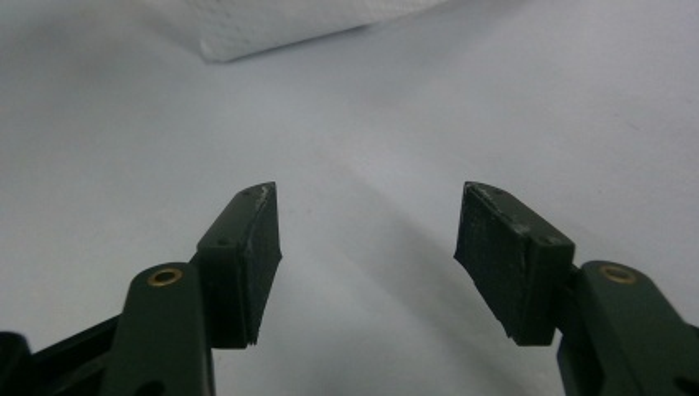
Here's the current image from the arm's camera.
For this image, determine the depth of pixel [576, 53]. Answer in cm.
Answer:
Approximately 16.1 cm.
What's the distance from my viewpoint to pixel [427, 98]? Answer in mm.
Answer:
Approximately 166 mm.
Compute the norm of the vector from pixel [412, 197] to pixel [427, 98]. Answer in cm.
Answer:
Approximately 5.1 cm.
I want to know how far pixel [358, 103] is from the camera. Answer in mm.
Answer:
Approximately 173 mm.
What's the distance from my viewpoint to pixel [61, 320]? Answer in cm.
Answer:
Approximately 15.1 cm.
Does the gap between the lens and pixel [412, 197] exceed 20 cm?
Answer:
No.
